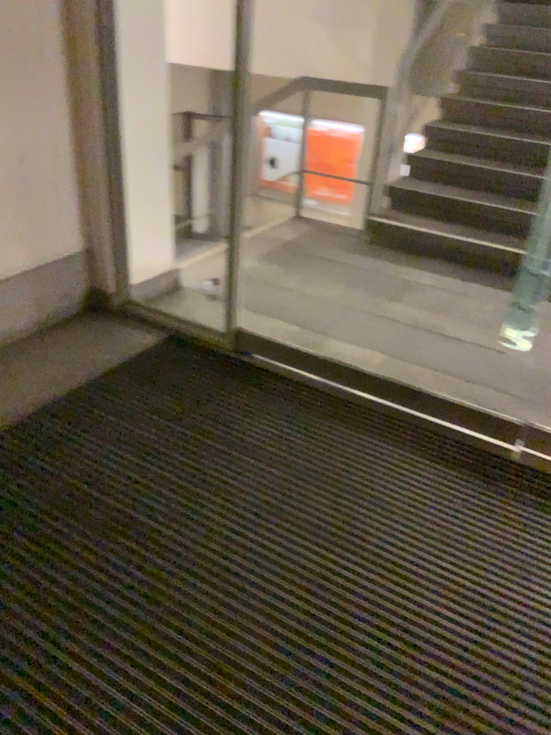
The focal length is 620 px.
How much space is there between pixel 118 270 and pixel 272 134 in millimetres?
1919

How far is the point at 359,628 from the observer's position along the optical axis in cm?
156

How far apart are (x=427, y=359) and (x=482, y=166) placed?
2044mm

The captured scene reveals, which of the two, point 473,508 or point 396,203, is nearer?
point 473,508

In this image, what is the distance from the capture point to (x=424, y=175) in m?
4.33

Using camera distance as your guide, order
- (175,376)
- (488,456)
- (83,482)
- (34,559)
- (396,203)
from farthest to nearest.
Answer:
(396,203) > (175,376) > (488,456) > (83,482) > (34,559)

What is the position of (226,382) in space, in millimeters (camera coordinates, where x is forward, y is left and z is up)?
(2525, 196, -92)

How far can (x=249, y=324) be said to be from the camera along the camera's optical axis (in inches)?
117

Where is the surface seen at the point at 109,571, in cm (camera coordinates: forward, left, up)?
(166, 45, -57)

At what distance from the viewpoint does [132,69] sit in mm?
2617

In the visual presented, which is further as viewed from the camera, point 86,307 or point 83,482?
point 86,307

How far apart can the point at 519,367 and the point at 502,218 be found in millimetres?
1586

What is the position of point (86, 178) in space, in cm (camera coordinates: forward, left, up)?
(272, 83, 80)

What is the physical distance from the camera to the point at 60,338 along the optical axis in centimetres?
274

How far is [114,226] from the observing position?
2.81 meters

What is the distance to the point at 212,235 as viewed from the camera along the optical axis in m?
4.29

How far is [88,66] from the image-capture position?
2500 millimetres

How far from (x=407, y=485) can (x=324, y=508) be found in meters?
0.31

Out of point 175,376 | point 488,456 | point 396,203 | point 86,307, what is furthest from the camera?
point 396,203

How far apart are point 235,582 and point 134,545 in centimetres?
31

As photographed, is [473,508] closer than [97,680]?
No

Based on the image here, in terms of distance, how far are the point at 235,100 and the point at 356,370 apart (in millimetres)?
1194

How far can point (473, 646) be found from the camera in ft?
5.08
